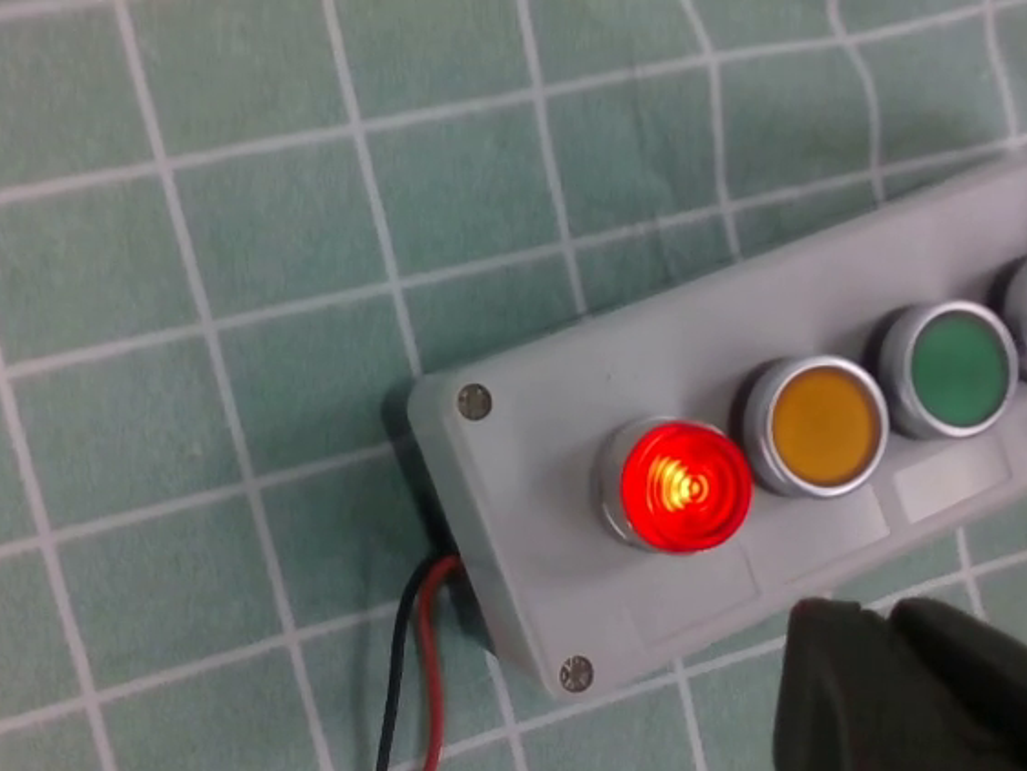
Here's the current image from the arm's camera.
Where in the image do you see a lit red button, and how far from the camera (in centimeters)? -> column 682, row 486, 20.5cm
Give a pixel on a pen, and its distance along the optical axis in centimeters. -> No pen in view
